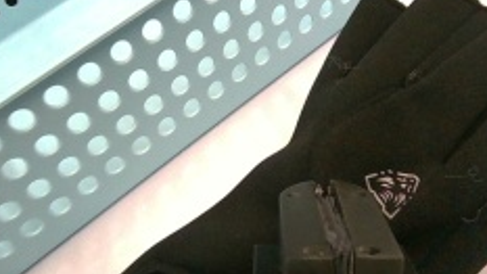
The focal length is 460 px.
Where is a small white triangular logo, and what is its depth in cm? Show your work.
Pixel: (387, 189)
Endpoints: (379, 173), (407, 201)
Size in the image = sqrt((407 - 379)^2 + (201 - 173)^2) = 40 px
Actual size: about 1.0 cm
Distance from the camera = focal length * actual size / size in the image = 460 * 1.0 / 40 = 11.5 cm
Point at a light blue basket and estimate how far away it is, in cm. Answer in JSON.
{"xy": [147, 21], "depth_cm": 17.5}
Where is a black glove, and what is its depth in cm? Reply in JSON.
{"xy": [465, 101], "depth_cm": 11.0}
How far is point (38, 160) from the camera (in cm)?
18.2
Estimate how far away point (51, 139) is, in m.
0.180
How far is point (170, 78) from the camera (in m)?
0.200
